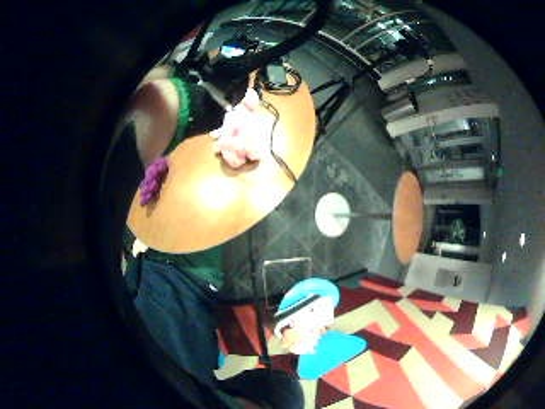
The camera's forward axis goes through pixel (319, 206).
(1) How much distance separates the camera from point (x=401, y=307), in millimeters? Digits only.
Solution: 1052
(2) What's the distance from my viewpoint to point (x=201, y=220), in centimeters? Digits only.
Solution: 25.6
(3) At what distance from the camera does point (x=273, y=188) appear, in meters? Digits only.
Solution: 0.353
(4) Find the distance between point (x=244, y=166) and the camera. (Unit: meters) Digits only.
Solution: 0.316
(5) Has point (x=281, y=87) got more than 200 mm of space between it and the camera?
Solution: Yes
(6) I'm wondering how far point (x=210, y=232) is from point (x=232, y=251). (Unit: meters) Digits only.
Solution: 1.174
